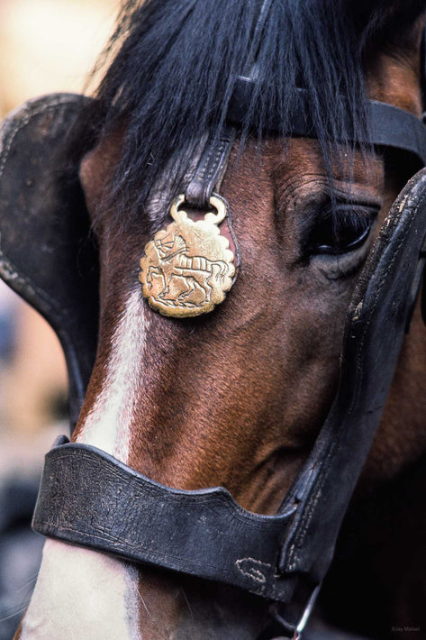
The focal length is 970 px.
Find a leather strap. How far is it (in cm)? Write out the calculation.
Location: (210, 169)
Endpoints: (194, 206), (229, 127)
Size in the image = sqrt((229 - 194)^2 + (206 - 127)^2) = 86 px
Real size ≈ 5.8 cm
Depth = focal length * real size / size in the image = 970 * 5.8 / 86 = 65.4 cm
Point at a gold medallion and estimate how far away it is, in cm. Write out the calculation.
Location: (188, 263)
Endpoints: (169, 315), (213, 196)
Size in the image = sqrt((213 - 169)^2 + (315 - 196)^2) = 127 px
Real size ≈ 8.2 cm
Depth = focal length * real size / size in the image = 970 * 8.2 / 127 = 62.6 cm
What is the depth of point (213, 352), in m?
0.63
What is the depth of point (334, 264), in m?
0.66
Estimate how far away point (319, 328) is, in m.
0.66
